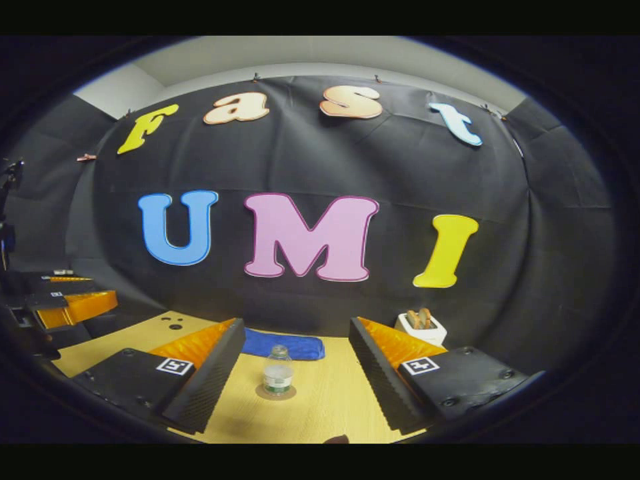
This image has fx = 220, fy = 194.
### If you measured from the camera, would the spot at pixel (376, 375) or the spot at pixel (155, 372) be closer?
The spot at pixel (155, 372) is nearer the lens.

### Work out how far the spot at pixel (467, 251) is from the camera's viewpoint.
That's 0.747 meters.

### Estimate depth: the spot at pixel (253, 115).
0.684 meters from the camera.

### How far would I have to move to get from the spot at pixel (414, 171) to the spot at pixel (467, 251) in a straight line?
Roughly 0.412 meters.

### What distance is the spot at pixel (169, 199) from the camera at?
That's 0.676 meters.

